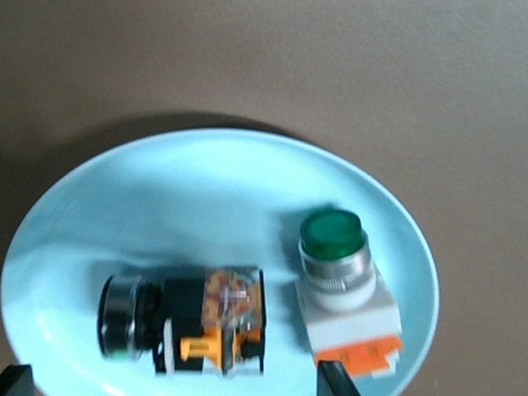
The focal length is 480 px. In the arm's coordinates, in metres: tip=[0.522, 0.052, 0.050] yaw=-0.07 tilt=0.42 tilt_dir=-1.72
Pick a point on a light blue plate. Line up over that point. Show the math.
Light blue plate: at (192, 197)
Going straight down, the gripper lands at: (185, 306)
Offset right in the image ≈ 0.002 m
Offset up in the image ≈ 0.036 m
Image right, in the arm's axes = (cos(yaw), sin(yaw)) = (cos(-0.07), sin(-0.07)) = (0.998, -0.070)
Image up, in the arm's axes = (-sin(yaw), cos(yaw)) = (0.070, 0.998)
Move = offset right × image right + offset up × image up = 0.002 × (0.998, -0.070) + 0.036 × (0.070, 0.998) = (0.005, 0.036) m
Target = tip + move = (0.522, 0.052) + (0.005, 0.036) = (0.527, 0.088) m
Distance to move = √(0.005² + 0.036²) = 0.036 m
Lined up before the move (within 0.02 m)? 0.036 ≥ 0.02, so no
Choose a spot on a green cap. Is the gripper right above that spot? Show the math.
Green cap: at (332, 234)
Going straight down, the gripper lands at: (185, 306)
Offset right in the image ≈ 0.057 m
Offset up in the image ≈ 0.027 m
Image right, in the arm's axes = (cos(yaw), sin(yaw)) = (cos(-0.07), sin(-0.07)) = (0.998, -0.070)
Image up, in the arm's axes = (-sin(yaw), cos(yaw)) = (0.070, 0.998)
Move = offset right × image right + offset up × image up = 0.057 × (0.998, -0.070) + 0.027 × (0.070, 0.998) = (0.059, 0.023) m
Target = tip + move = (0.522, 0.052) + (0.059, 0.023) = (0.581, 0.075) m
Distance to move = √(0.059² + 0.023²) = 0.063 m
Lined up (within 0.02 m)? 0.063 ≥ 0.02, so no
